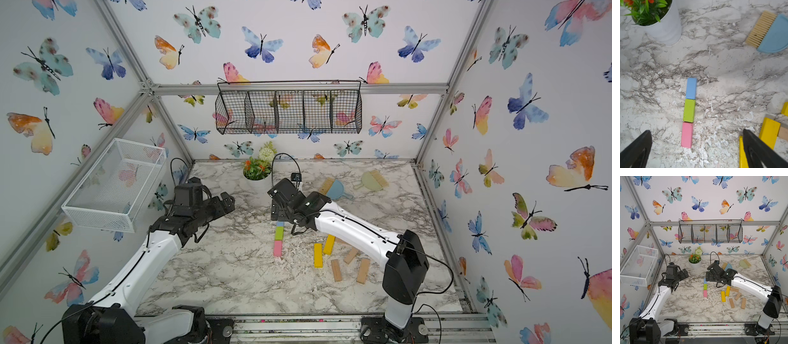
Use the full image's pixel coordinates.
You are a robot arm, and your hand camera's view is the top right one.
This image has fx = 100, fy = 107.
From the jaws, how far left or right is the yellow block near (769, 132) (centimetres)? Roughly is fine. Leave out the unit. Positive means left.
-18

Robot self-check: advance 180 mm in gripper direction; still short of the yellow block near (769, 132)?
Nope.

